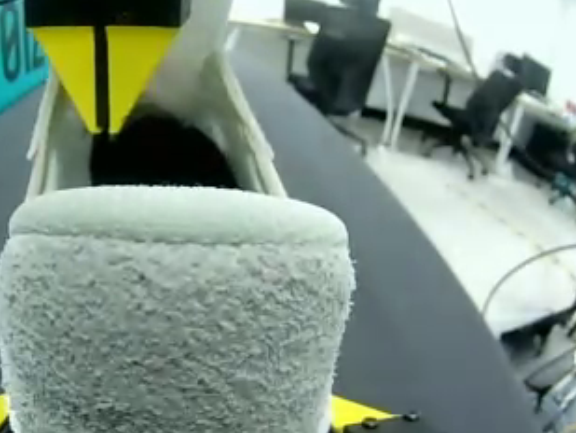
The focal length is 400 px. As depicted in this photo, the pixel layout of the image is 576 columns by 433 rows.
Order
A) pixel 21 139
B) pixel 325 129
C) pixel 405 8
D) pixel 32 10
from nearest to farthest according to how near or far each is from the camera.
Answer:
1. pixel 32 10
2. pixel 21 139
3. pixel 325 129
4. pixel 405 8

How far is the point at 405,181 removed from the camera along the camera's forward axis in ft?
8.068

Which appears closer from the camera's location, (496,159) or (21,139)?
(21,139)

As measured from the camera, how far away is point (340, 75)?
86.33 inches

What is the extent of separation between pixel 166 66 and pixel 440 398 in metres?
0.183

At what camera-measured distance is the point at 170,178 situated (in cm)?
12.5

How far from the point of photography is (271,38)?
2704 mm

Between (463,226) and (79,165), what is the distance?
232.4 centimetres

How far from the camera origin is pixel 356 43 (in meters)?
2.083

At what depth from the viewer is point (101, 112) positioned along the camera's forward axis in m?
0.104

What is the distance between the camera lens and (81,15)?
3.35 inches

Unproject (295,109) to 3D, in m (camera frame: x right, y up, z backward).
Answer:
(0.015, 0.142, -0.518)

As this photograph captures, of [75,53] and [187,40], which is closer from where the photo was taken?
[75,53]

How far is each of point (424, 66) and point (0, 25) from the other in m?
3.062

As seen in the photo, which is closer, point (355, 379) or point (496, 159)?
point (355, 379)

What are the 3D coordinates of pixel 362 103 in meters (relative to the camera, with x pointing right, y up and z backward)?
(0.492, 0.691, -2.373)

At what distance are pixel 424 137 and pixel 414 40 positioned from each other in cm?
89.4

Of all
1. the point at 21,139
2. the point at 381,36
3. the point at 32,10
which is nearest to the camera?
the point at 32,10

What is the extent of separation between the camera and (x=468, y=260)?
1.852 metres

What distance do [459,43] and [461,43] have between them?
0.095 feet

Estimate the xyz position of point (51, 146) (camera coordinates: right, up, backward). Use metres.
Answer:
(-0.069, 0.023, -0.101)

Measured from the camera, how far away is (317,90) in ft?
7.444

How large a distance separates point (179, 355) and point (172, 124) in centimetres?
9.2
